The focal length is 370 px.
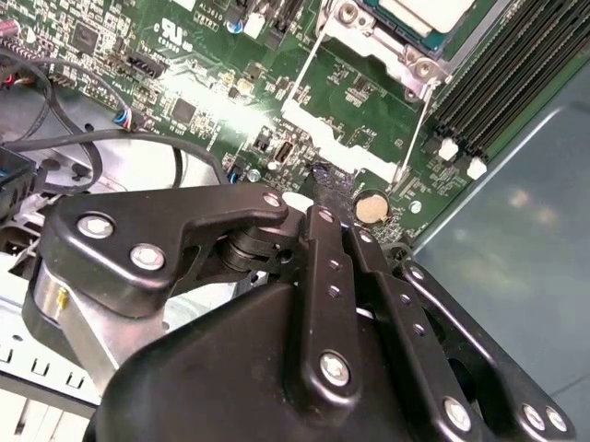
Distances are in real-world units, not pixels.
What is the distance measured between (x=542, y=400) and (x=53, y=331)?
114 millimetres

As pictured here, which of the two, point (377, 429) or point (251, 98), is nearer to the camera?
point (377, 429)

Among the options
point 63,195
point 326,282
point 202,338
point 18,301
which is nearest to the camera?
point 202,338

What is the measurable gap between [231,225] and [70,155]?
191 millimetres

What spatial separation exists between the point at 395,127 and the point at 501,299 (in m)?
0.150

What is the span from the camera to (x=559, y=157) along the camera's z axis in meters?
0.171

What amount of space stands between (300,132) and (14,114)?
165 mm

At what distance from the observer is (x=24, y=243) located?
7.30 inches

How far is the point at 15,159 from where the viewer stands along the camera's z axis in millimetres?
168

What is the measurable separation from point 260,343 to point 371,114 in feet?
0.526

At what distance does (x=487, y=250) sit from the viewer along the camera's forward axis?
23.0cm

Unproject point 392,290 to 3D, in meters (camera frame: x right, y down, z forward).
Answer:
(0.026, 0.019, 0.097)

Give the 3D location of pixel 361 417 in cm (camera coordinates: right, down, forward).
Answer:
(1.2, 3.5, 6.4)

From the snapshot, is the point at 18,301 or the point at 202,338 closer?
the point at 202,338

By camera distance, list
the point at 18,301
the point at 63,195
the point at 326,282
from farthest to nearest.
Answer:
1. the point at 63,195
2. the point at 18,301
3. the point at 326,282

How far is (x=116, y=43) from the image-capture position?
0.604ft

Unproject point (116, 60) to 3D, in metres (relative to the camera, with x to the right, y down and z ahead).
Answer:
(-0.093, -0.083, 0.190)

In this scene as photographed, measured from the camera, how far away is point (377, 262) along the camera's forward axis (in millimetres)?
117

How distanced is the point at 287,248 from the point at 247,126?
11.3 cm

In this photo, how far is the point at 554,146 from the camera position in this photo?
0.176m

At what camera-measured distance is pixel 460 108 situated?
193 mm

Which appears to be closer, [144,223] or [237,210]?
[144,223]

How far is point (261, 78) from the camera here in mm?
192
